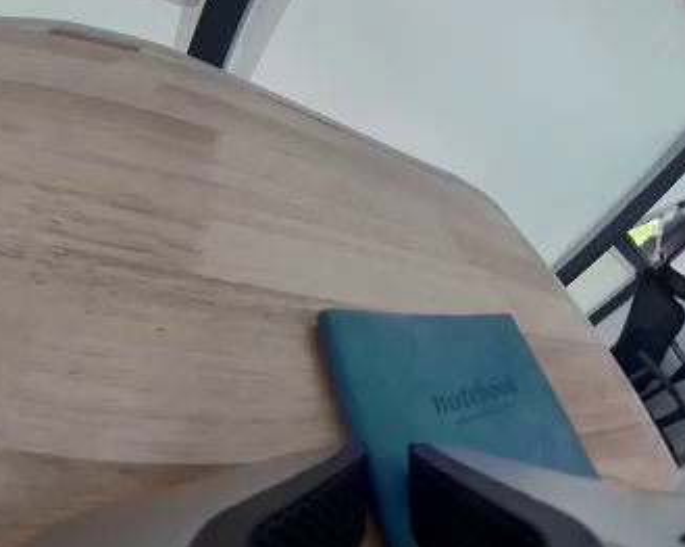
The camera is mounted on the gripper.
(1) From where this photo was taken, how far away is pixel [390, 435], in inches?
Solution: Looks like 4 in.
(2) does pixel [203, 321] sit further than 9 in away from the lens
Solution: No.
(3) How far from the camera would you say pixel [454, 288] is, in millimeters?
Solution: I'd estimate 236 mm.
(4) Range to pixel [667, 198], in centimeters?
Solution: Depth: 133 cm.
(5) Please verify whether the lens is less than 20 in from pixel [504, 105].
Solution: No.
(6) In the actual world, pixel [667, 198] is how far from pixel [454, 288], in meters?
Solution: It comes to 2.23 m.
